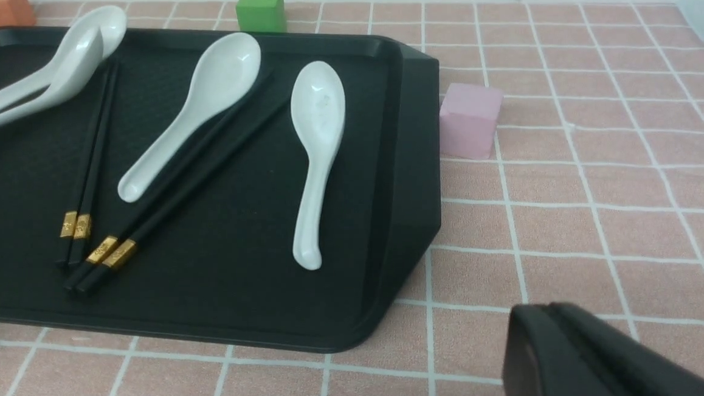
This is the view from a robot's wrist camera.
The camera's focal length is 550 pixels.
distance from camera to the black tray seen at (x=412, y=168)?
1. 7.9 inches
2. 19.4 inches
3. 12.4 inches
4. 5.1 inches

3. 12.4 inches

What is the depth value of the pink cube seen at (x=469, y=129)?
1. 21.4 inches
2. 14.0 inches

2. 14.0 inches

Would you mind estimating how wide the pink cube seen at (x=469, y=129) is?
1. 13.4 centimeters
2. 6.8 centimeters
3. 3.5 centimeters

3. 3.5 centimeters

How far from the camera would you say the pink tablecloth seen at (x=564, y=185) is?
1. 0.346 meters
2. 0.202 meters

1. 0.346 meters

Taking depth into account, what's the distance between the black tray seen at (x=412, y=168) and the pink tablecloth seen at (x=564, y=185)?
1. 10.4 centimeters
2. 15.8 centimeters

1. 10.4 centimeters

